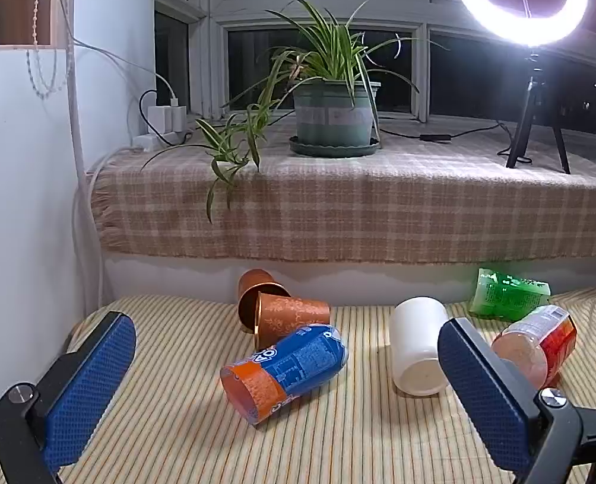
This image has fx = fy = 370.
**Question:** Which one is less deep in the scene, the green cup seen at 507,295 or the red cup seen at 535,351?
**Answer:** the red cup

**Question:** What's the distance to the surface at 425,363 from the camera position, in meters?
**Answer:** 0.330 meters

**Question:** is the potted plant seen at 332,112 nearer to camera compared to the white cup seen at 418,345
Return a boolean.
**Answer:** false

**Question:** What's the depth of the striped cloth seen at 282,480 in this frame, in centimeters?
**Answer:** 26.9 centimeters

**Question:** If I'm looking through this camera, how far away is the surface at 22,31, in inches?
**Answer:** 12.5 inches

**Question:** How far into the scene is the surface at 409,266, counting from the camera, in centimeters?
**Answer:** 51.4 centimeters

